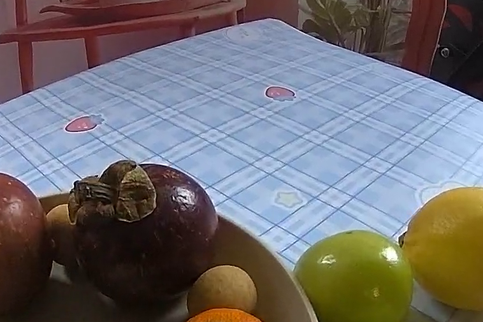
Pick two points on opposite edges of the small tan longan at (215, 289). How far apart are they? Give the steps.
Real size ≈ 2.6 cm
Edge pixels: (188, 291), (256, 287)
Size in pixels = sqrt((256 - 188)^2 + (291 - 287)^2) = 68 px
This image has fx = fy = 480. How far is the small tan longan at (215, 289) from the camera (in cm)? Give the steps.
Distance from the camera = focal length * real size / size in pixels = 480 * 2.6 / 68 = 18.4 cm
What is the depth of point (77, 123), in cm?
35.4
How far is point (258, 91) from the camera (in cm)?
38.6
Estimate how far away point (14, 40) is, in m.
0.74
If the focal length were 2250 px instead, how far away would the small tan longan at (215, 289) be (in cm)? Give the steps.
Distance from the camera = focal length * real size / size in pixels = 2250 * 2.6 / 68 = 86.0 cm
